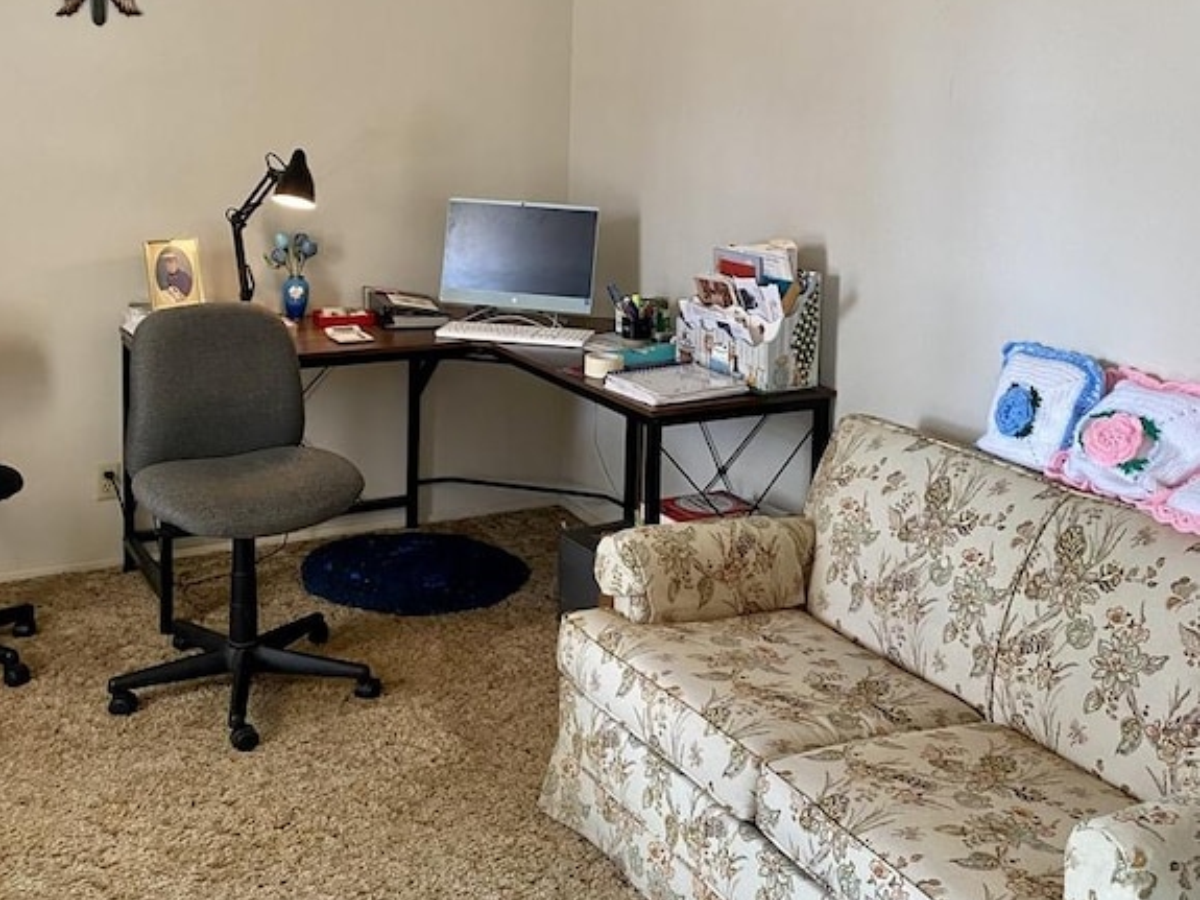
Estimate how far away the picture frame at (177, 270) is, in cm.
414.1
